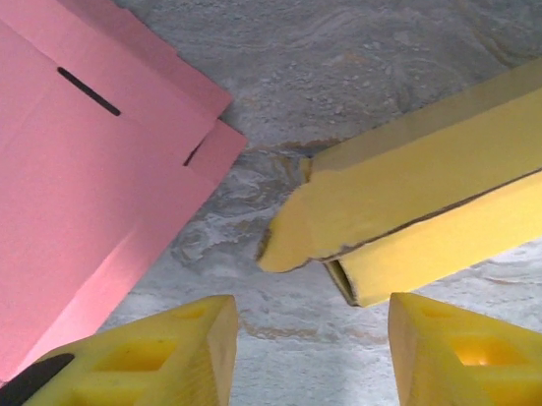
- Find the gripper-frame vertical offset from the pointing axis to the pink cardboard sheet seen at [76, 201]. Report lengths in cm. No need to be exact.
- Down 4 centimeters
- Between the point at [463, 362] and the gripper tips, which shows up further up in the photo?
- The gripper tips
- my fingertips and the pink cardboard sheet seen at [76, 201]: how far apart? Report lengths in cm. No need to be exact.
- About 19 centimeters
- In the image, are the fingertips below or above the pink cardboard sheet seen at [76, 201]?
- Below
